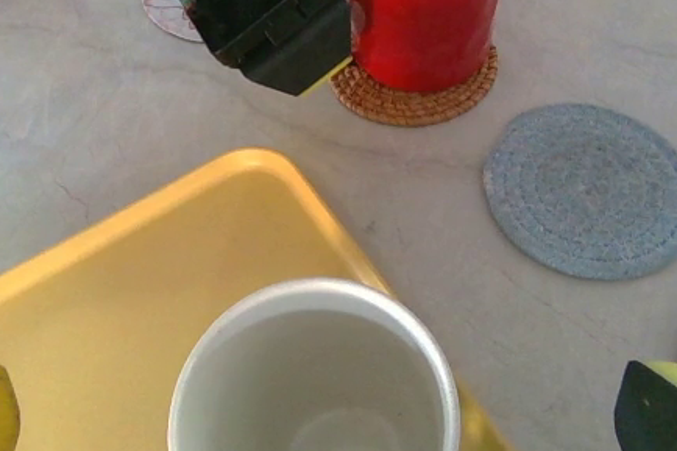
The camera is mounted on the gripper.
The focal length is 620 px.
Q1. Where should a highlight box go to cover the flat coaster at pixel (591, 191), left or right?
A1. right

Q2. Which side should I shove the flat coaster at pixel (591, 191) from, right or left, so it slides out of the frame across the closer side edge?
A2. left

